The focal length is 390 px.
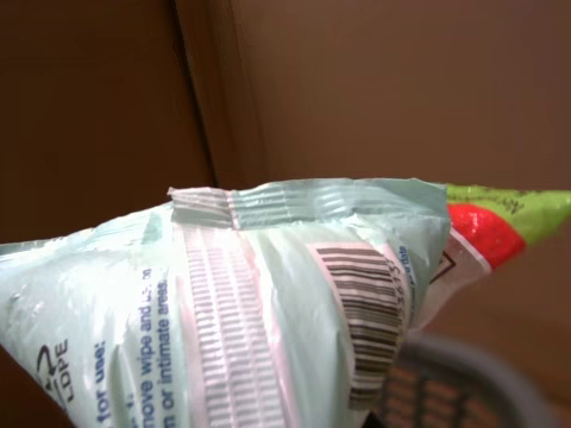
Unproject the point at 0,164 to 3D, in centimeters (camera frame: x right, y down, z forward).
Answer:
(-32.7, -5.7, 41.2)

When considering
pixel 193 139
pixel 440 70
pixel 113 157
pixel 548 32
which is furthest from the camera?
pixel 193 139

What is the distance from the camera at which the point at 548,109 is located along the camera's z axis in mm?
429

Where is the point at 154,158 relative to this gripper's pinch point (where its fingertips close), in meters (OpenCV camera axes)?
(-0.189, -0.117, 0.472)

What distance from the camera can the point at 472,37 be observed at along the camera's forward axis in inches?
17.10

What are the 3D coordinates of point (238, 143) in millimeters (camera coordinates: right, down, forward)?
(-85, -126, 685)

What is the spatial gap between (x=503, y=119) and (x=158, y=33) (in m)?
0.460

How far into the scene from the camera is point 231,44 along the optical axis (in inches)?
23.76

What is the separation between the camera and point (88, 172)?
493 mm

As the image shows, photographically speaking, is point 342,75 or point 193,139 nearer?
point 342,75

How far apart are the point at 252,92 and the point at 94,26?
249 millimetres

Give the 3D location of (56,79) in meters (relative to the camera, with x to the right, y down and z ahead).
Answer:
(-0.279, -0.165, 0.444)

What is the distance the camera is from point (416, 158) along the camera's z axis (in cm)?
53.3

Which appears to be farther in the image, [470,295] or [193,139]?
[193,139]

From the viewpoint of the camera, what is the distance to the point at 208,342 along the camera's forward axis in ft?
0.217

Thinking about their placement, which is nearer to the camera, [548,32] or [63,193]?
[548,32]

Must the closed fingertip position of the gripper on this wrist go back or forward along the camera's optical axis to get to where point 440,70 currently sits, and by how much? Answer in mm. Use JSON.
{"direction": "forward", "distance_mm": 372}

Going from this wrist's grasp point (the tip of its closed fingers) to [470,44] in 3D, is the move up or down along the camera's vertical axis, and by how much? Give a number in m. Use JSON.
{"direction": "up", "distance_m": 0.219}

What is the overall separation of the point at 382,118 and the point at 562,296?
316 mm

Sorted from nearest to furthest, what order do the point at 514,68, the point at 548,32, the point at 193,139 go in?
the point at 548,32, the point at 514,68, the point at 193,139

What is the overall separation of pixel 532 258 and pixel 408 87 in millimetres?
261

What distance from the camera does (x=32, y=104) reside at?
0.428m

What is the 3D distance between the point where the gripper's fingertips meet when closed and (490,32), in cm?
45.8

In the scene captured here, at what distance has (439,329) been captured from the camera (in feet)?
2.114

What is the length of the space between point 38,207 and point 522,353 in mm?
693

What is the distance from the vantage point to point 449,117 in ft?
1.594

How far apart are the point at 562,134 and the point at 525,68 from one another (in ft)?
0.265
